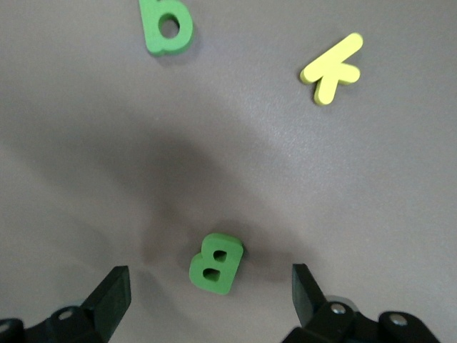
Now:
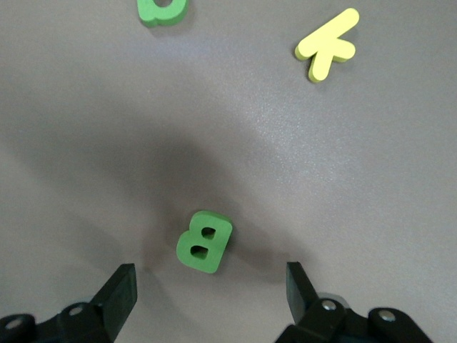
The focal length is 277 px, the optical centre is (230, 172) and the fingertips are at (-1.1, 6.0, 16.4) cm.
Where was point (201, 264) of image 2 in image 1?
[213, 286]
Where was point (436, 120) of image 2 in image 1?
[442, 137]
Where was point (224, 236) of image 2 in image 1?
[235, 258]
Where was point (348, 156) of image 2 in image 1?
[354, 176]
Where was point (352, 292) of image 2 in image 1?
[361, 296]
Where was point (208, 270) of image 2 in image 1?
[220, 292]
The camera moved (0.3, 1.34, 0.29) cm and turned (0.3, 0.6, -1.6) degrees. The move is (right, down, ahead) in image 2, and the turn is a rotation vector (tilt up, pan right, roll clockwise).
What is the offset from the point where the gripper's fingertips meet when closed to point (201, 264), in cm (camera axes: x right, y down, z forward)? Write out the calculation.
Same point in image 1: (213, 286)
Lens distortion: small
Without the rotation = (213, 286) rotated by (-0.3, -0.6, 1.6) degrees = (207, 287)
Parallax in y = 287 − 264 = 23 px
Pixels from centre = 287 − 172 = 115 px
Depth = (focal length × move down − pixels from centre × move ahead) / parallax = (277 × 1.34 − 115 × 0.29) / 23 = (371.18 − 33.35) / 23 = 337.83 / 23 = 14.7 cm
Right of the camera = (x − centre x) × depth / focal length = (201 − 230) × 14.7 / 277 = -1.5 cm
Down from the camera = (y − centre y) × depth / focal length = (264 − 172) × 14.7 / 277 = 4.9 cm
From the fingertips = (right, down, depth) − fingertips = (-1.5, 4.9, 14.7) − (-1.1, 6.0, 16.4) = (-0.4, -1.1, -1.7) cm
If I closed now, would that point be between the fingertips? maybe
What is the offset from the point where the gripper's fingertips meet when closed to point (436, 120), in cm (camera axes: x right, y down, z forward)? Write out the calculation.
Same point in image 1: (442, 137)
Lens distortion: small
Without the rotation = (442, 137) rotated by (-0.3, -0.6, 1.6) degrees = (438, 145)
Parallax in y = 145 − 120 = 25 px
Pixels from centre = 145 − 172 = -27 px
Depth = (focal length × move down − pixels from centre × move ahead) / parallax = (277 × 1.34 − (-27) × 0.29) / 25 = (371.18 − (-7.83)) / 25 = 379.01 / 25 = 15.2 cm
Right of the camera ≈ 11.5 cm
Down from the camera ≈ -2.9 cm
From the fingertips = (right, down, depth) − fingertips = (11.5, -2.9, 15.2) − (-1.1, 6.0, 16.4) = (12.6, -8.9, -1.2) cm
If I closed now, would that point be between the fingertips? no
